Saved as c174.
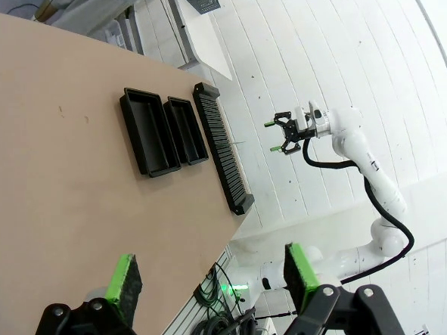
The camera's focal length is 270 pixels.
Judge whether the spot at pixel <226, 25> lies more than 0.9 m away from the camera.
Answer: yes
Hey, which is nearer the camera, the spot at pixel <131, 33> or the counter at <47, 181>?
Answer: The counter at <47, 181> is in front.
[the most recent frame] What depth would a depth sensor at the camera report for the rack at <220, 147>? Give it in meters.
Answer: That's 0.96 m.
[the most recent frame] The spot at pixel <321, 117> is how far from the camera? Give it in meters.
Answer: Its depth is about 0.85 m.
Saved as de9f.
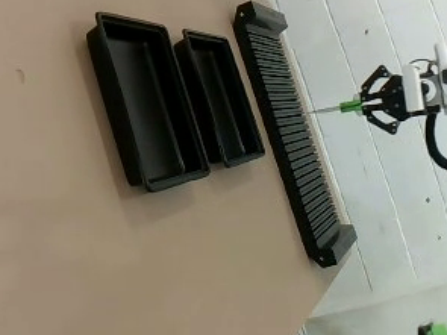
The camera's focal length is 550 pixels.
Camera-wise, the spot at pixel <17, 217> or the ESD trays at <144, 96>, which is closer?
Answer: The spot at pixel <17, 217> is closer.
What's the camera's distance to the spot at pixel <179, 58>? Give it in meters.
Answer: 0.70 m or so.
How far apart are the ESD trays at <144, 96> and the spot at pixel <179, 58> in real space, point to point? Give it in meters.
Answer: Just about 0.10 m.
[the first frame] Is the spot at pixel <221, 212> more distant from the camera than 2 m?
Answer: no
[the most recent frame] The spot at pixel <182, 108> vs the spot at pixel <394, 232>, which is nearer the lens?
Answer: Going with the spot at pixel <182, 108>.
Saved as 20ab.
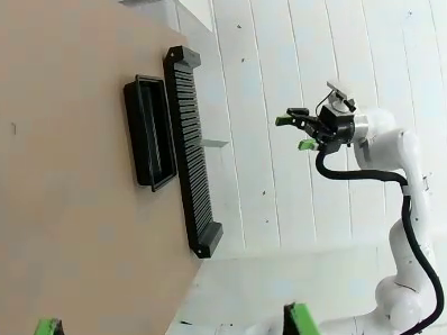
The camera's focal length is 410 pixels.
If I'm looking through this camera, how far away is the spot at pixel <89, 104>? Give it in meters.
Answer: It's about 0.51 m away.
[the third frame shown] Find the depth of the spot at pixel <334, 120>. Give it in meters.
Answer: 0.88 m, roughly.
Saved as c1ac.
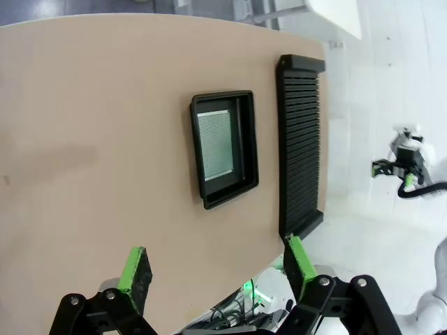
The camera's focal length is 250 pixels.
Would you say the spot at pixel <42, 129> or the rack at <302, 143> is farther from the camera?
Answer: The more distant is the rack at <302, 143>.
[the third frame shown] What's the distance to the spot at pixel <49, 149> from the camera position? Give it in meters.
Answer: Looks like 0.41 m.
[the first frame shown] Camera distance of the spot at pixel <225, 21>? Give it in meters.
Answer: Close to 2.02 m.
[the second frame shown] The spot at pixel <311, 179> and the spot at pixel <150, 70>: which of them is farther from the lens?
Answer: My answer is the spot at pixel <311, 179>.
